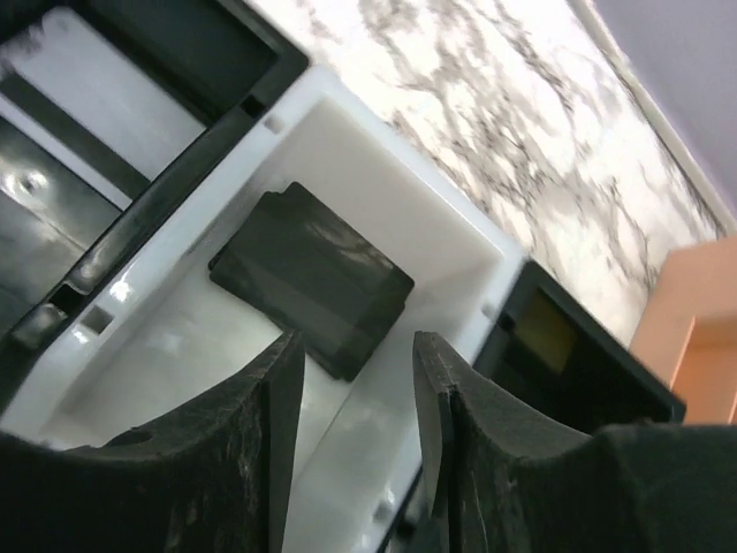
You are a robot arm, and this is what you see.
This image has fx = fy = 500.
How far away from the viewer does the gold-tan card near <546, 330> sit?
~9.4 inches
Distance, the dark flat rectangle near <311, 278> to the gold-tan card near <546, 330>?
~4.6 inches
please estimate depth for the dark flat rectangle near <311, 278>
~9.9 inches
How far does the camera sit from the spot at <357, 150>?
~8.2 inches
